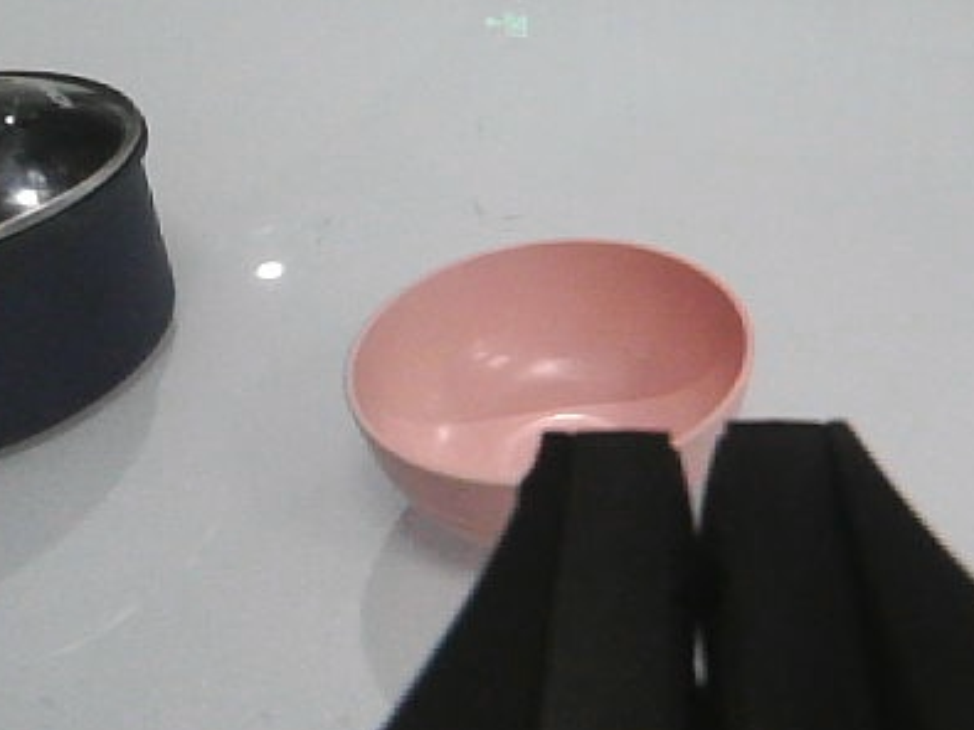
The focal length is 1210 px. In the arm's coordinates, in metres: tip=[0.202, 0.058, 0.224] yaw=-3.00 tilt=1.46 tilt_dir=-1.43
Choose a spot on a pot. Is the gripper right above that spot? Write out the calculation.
Pot: pixel (25, 252)
Where the gripper would land: (698, 519)
Gap right in the picture: about -0.239 m
Gap up in the picture: about 0.285 m
Picture right, in the arm's axes = (cos(yaw), sin(yaw)) = (cos(-3.00), sin(-3.00)) = (-0.990, -0.141)
Picture up, in the arm's axes = (-sin(yaw), cos(yaw)) = (0.141, -0.990)
Move = gap right * picture right + gap up * picture up = -0.239 * (-0.990, -0.141) + 0.285 * (0.141, -0.990) = (0.277, -0.248) m
New position = tip + move = (0.202, 0.058) + (0.277, -0.248) = (0.479, -0.190) m
Length of the move = sqrt(0.277^2 + (-0.248)^2) = 0.372 m
Lined up (within 0.02 m)? 0.372 >= 0.02, so no
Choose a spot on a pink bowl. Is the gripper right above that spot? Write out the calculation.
Pink bowl: pixel (573, 336)
Where the gripper would land: (698, 519)
Gap right in the picture: about -0.054 m
Gap up in the picture: about 0.296 m
Picture right, in the arm's axes = (cos(yaw), sin(yaw)) = (cos(-3.00), sin(-3.00)) = (-0.990, -0.141)
Picture up, in the arm's axes = (-sin(yaw), cos(yaw)) = (0.141, -0.990)
Move = gap right * picture right + gap up * picture up = -0.054 * (-0.990, -0.141) + 0.296 * (0.141, -0.990) = (0.095, -0.285) m
New position = tip + move = (0.202, 0.058) + (0.095, -0.285) = (0.297, -0.227) m
Length of the move = sqrt(0.095^2 + (-0.285)^2) = 0.300 m
Lined up (within 0.02 m)? 0.300 >= 0.02, so no
